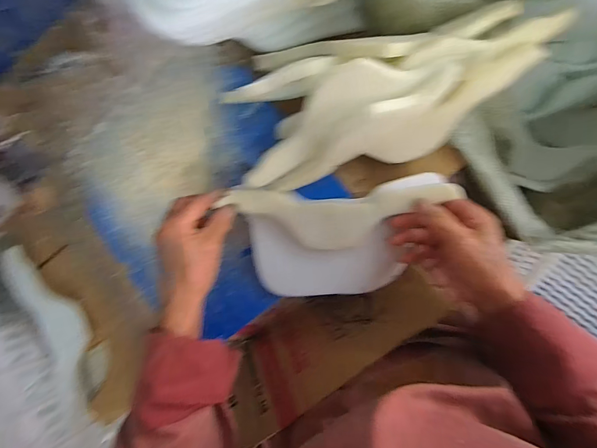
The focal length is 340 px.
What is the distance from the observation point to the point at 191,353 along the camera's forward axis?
13.36 inches

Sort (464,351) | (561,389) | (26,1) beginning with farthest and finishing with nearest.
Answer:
(26,1) → (464,351) → (561,389)

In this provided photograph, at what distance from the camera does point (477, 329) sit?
0.392m

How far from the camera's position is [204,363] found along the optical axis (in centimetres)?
34.7

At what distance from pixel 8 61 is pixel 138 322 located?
379mm

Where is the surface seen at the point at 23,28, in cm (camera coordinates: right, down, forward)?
(-35.7, -25.4, 44.3)

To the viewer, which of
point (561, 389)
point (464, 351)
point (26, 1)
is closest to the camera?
point (561, 389)

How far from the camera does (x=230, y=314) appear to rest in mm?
445

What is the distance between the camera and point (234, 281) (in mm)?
446

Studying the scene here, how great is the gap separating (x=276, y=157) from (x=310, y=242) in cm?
11.0

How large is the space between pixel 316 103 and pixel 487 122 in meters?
0.298

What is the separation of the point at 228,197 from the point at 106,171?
200 mm

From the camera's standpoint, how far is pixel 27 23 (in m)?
0.445

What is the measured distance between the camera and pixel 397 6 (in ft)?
1.115

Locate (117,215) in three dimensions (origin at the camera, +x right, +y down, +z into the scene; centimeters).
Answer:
(-25.0, -1.1, 47.1)

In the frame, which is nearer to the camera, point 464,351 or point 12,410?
point 464,351

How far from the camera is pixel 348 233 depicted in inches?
15.57

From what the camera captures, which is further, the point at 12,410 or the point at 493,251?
the point at 12,410

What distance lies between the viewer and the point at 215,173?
17.49 inches

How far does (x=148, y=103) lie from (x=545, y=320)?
1.680ft

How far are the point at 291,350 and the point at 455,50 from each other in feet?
1.386

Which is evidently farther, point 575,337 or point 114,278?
point 114,278

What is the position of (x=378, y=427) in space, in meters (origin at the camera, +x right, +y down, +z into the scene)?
(0.062, 0.158, 0.265)
